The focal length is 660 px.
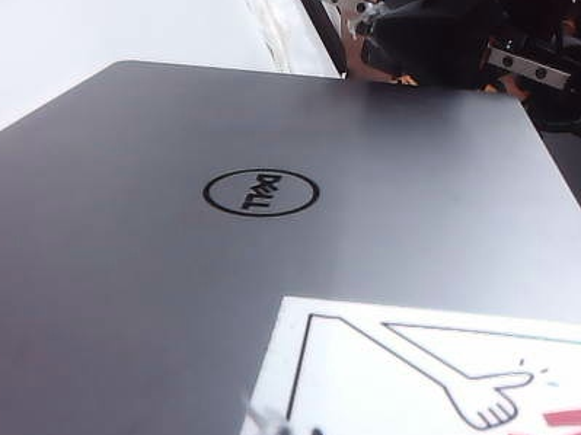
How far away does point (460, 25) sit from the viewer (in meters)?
0.36

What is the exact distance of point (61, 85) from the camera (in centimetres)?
35.3

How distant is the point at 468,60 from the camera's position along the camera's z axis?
0.37 metres

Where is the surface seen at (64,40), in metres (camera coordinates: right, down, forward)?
(-0.121, -0.096, 0.370)

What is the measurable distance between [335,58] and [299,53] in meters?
0.16

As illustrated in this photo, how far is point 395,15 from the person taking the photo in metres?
0.34

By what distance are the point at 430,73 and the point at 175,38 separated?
8.84 inches

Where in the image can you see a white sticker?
[495,428]

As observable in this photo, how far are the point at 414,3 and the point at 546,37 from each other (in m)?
0.11

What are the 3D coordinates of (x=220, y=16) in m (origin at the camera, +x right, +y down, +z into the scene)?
(-0.065, -0.189, 0.626)

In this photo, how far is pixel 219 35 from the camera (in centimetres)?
60.4

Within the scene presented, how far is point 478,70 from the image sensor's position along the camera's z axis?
14.66 inches

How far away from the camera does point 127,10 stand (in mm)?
450

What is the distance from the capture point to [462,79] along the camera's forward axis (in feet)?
1.22
